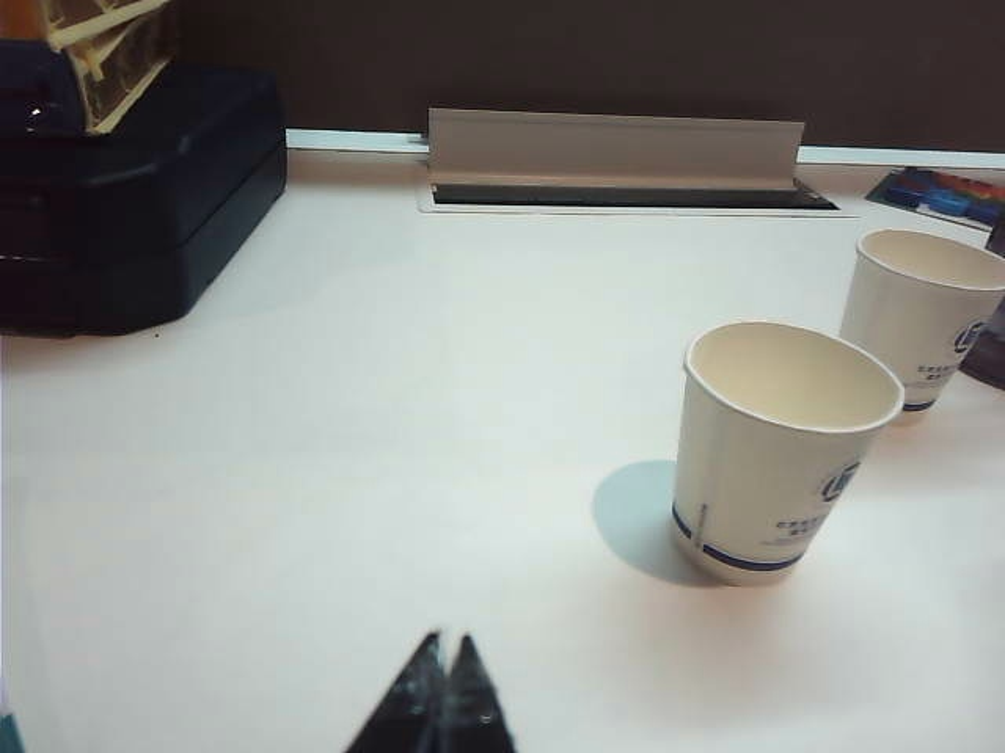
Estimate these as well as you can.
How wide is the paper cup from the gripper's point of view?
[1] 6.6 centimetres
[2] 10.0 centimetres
1
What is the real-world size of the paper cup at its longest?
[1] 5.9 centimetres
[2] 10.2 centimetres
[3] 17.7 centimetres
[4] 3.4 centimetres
2
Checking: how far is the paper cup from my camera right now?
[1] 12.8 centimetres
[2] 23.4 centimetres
2
